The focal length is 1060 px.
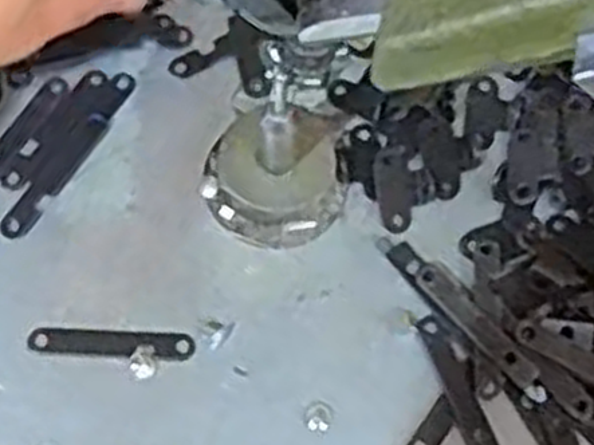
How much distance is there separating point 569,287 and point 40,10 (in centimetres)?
19.1

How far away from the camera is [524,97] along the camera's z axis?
372mm

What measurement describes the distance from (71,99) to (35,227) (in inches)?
1.87

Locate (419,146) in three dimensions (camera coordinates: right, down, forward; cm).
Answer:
(4.2, -2.6, 36.6)

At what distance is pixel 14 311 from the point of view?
0.35 m

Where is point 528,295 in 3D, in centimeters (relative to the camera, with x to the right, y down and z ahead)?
(7.6, 2.4, 34.5)

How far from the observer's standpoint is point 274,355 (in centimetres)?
34.4

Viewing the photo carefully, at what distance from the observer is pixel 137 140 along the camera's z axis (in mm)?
367

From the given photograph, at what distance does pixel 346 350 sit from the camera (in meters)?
0.34

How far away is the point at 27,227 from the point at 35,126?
0.04m

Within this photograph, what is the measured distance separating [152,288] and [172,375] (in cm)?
3.0

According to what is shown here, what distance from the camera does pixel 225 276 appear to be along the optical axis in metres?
0.35

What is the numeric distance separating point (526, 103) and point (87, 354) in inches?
6.78

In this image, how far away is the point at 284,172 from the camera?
1.155 ft

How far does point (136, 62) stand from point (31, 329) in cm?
10.0

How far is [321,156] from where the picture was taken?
357 mm

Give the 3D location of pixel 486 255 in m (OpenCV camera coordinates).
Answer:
(0.063, 0.011, 0.352)

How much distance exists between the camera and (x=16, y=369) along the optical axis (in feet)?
1.12
